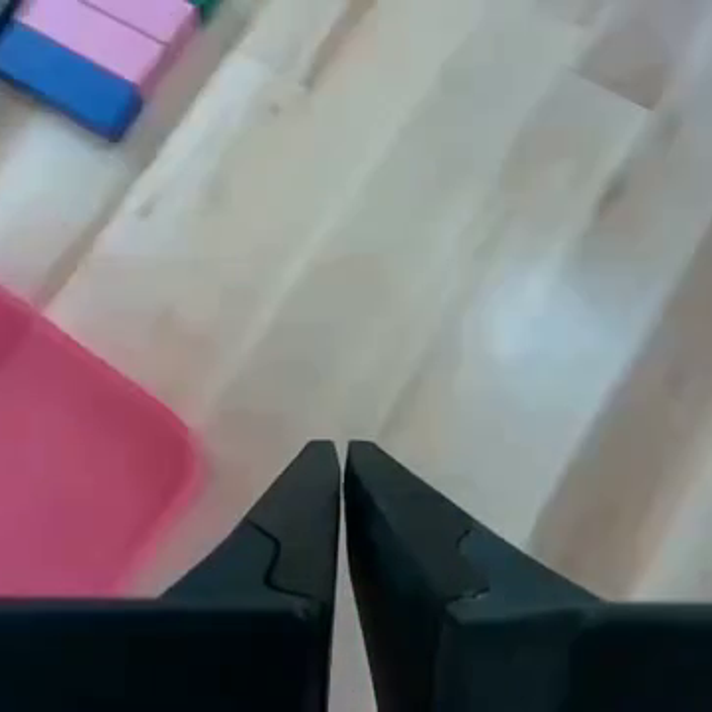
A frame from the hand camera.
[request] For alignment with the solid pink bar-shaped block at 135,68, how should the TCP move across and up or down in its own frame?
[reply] left 7.9 cm / up 8.1 cm
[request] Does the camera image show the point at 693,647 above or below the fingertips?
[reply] below
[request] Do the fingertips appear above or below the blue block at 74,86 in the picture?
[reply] below
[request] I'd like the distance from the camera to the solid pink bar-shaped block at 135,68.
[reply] around 28.7 cm
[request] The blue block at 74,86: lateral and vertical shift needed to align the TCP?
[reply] left 10.7 cm / up 7.4 cm
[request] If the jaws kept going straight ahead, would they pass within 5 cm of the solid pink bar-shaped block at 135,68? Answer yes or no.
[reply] no
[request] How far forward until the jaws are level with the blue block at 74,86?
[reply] around 21.6 cm
